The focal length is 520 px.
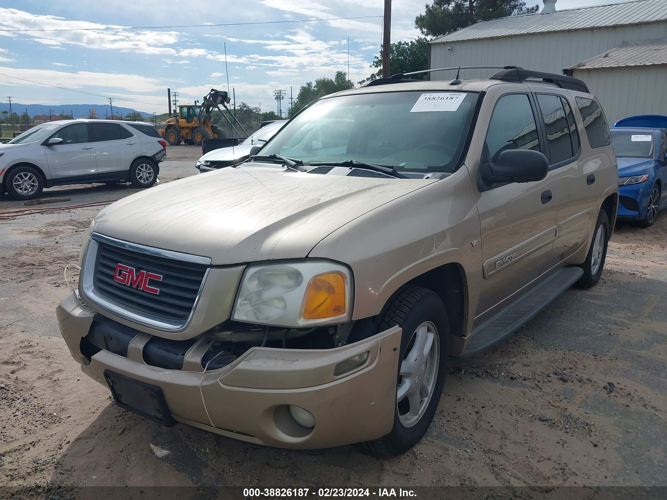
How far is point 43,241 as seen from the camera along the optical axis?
721 centimetres

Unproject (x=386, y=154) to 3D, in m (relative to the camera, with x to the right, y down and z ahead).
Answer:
(0.32, -0.58, 3.13)

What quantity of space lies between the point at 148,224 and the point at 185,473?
1.17 m

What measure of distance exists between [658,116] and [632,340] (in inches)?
358

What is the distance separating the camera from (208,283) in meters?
2.06

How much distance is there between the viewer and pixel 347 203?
2404 millimetres

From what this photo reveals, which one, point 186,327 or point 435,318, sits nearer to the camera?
point 186,327

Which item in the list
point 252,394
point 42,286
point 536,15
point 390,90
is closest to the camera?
point 252,394

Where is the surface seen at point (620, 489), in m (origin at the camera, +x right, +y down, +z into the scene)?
(1.29, 1.07, 2.32)

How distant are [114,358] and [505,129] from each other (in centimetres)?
262

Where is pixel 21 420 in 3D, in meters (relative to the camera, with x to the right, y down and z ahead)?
(-1.73, 0.94, 2.87)

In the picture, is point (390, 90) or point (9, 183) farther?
point (9, 183)

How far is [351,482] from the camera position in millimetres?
2355

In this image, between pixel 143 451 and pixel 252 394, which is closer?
pixel 252 394

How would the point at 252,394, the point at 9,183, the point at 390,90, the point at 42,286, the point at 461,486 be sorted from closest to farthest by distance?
the point at 252,394 < the point at 461,486 < the point at 390,90 < the point at 42,286 < the point at 9,183

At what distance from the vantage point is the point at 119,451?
2578 millimetres

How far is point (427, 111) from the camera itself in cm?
323

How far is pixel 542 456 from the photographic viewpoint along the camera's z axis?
254cm

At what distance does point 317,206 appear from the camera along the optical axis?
2375 millimetres

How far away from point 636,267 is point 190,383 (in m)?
5.73

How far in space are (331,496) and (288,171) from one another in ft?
6.07

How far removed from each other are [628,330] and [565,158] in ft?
4.82

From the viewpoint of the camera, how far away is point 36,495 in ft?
7.51
